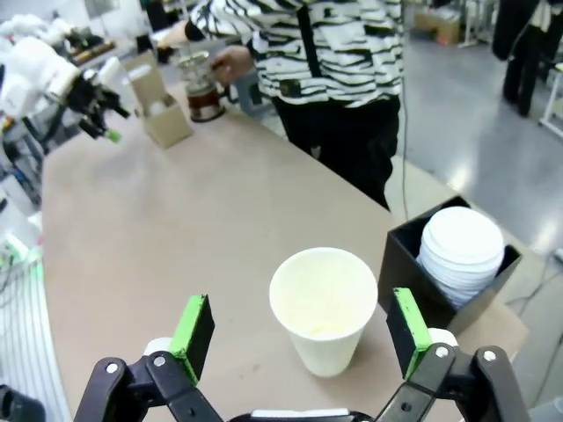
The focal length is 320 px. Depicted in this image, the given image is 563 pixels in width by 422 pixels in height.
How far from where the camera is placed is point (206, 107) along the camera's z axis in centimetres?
78.6

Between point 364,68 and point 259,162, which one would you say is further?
point 259,162

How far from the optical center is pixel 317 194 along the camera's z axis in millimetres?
559

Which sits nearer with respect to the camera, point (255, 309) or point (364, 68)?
point (255, 309)

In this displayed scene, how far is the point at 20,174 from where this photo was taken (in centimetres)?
182.2

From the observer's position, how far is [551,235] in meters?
1.314

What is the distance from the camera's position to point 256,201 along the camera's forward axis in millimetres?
570

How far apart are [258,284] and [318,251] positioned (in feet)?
0.648

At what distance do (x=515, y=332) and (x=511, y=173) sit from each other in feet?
6.164

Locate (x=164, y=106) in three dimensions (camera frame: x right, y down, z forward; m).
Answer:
(-0.308, -0.293, 0.768)

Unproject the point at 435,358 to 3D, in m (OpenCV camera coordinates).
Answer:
(0.048, 0.043, 0.085)

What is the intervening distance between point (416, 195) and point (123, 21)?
5.670m

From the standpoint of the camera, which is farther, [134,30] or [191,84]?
[134,30]

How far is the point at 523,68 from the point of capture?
6.304 feet

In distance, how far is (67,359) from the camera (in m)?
0.398

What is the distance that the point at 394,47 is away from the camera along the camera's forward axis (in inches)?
21.04

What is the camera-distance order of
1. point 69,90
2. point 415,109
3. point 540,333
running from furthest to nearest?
point 415,109
point 540,333
point 69,90

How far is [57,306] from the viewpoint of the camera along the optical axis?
47.0 centimetres

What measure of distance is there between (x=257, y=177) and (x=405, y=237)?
355 millimetres

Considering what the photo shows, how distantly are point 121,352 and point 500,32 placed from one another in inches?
129.00

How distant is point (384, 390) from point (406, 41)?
14.815ft

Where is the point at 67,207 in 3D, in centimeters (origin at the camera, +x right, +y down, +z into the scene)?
(-52.2, -2.6, 65.9)

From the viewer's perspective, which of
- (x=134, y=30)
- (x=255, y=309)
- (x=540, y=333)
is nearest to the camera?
(x=255, y=309)
